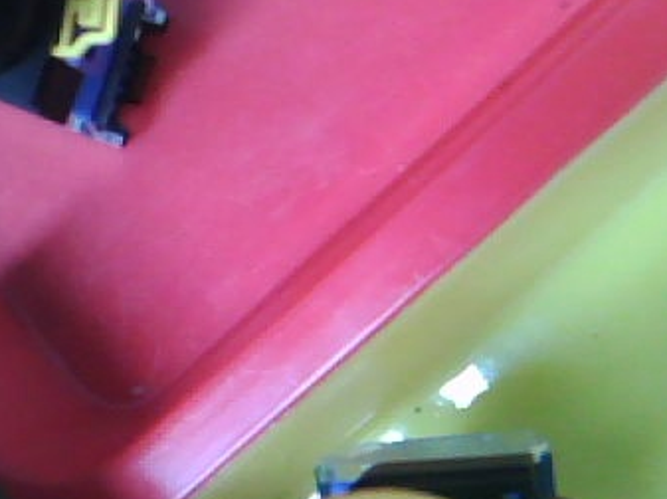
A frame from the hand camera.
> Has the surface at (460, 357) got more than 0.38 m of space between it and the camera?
Nope.
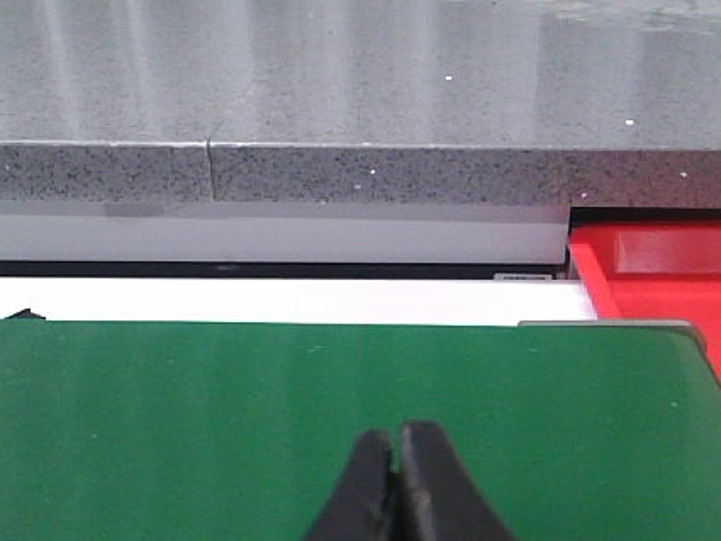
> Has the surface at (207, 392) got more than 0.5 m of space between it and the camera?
Nope.
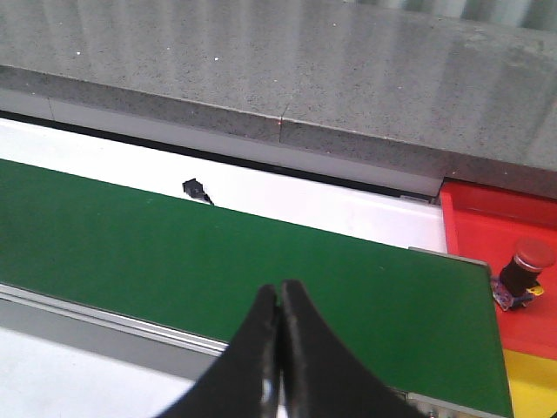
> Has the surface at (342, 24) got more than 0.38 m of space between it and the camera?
Yep.
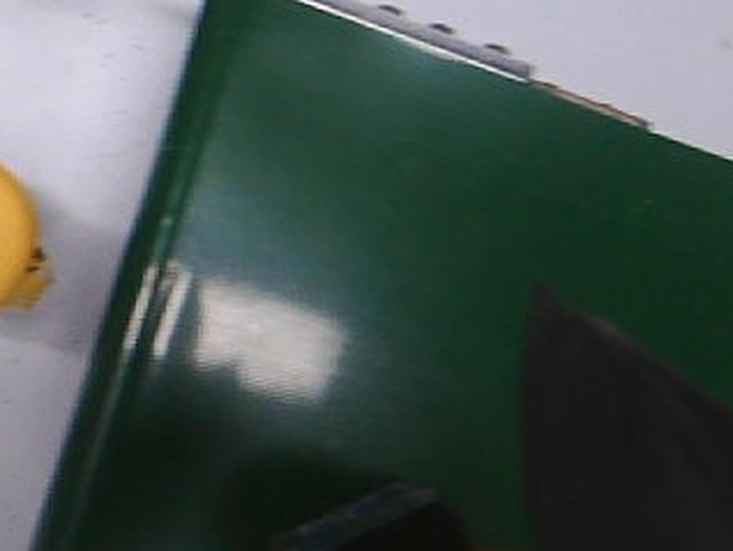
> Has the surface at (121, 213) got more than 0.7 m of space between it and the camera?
Nope.
